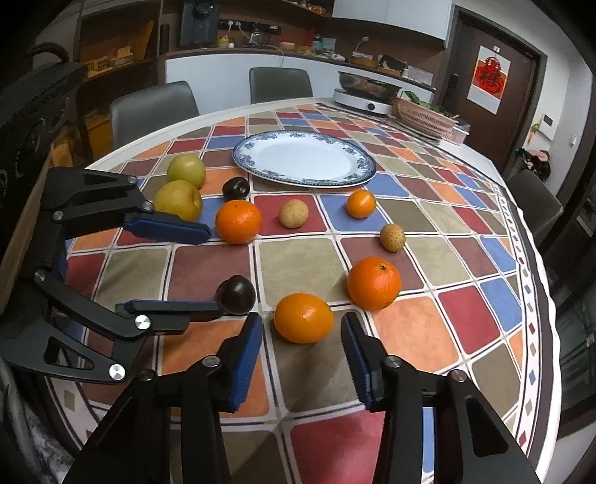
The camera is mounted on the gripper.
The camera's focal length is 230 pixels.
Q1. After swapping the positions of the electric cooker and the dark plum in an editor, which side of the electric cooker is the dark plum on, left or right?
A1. Right

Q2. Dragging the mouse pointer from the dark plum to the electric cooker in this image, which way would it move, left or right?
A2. Right

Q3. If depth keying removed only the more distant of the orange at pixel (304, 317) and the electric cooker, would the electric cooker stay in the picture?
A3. No

